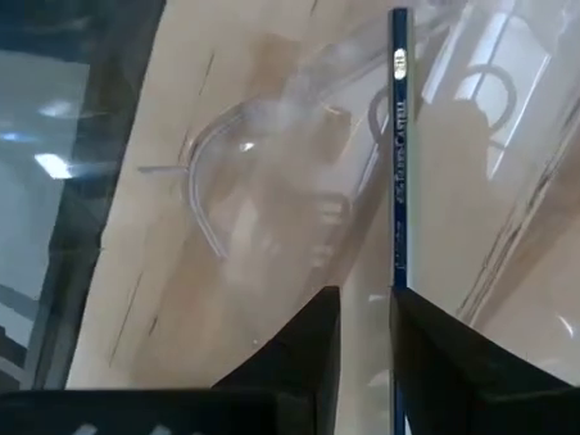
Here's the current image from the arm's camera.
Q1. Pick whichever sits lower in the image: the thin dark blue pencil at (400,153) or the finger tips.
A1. the finger tips

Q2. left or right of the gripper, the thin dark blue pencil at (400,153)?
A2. right

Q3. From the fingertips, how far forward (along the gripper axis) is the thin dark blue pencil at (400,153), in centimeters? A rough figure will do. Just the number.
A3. 4

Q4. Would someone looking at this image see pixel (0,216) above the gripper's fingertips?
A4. yes

